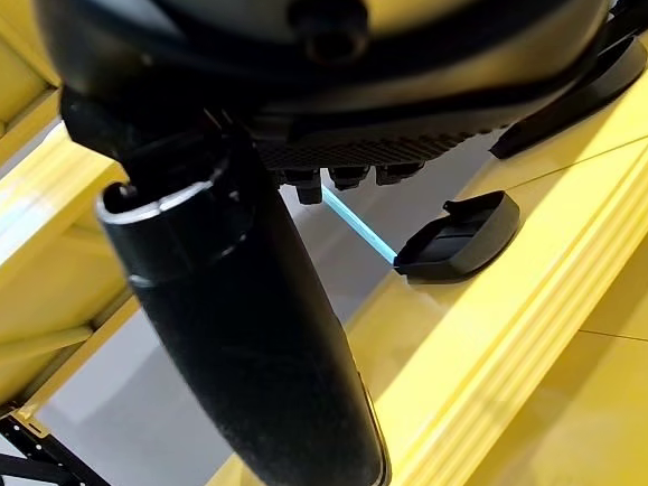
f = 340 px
Who is nearer to the camera, point (22,402) or point (279,376)? Use a full sentence.
From the camera's viewpoint, the closer of point (22,402) and point (279,376) is point (279,376).
Who is nearer to the camera, point (489,346) or point (300,146)? Use a full sentence.
From the camera's viewpoint, the closer of point (489,346) and point (300,146) is point (300,146).
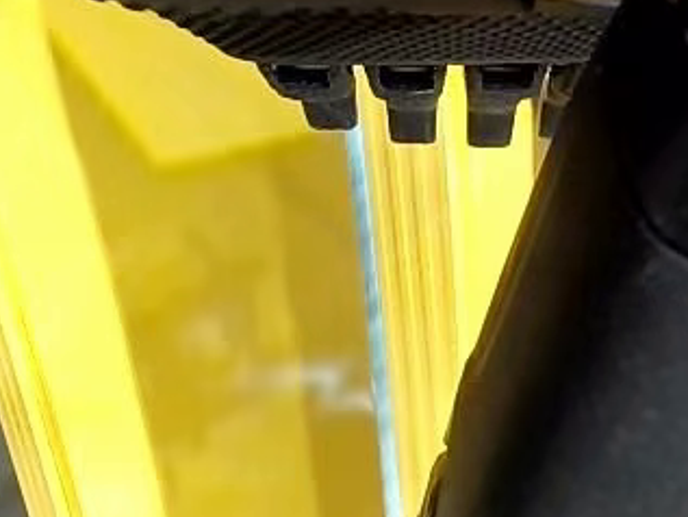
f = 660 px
Who is nearer to the camera, point (322,29) or point (513,435)? Use a full sentence.
From the camera's viewpoint, the closer of point (322,29) and point (513,435) is point (513,435).
Who is nearer to the camera, point (398,42) or point (163,385)? Use a full sentence.
From the camera's viewpoint, the closer of point (398,42) and point (163,385) is point (398,42).
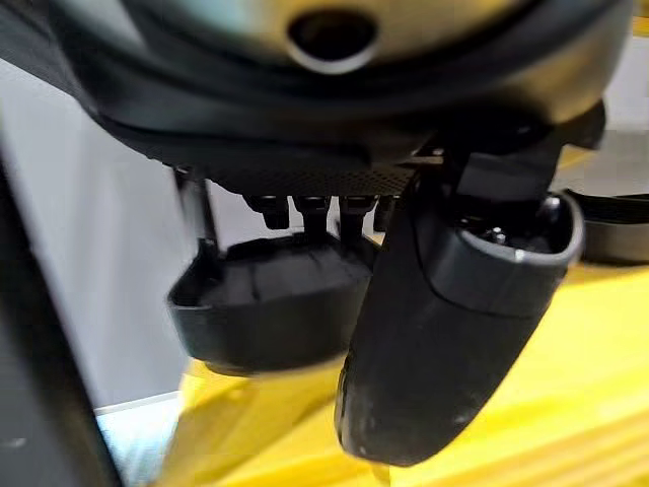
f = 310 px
Who is nearer to the camera, point (445,290) or point (57,76)? Use a full sentence.
From the camera's viewpoint, the closer of point (445,290) and point (57,76) is point (445,290).
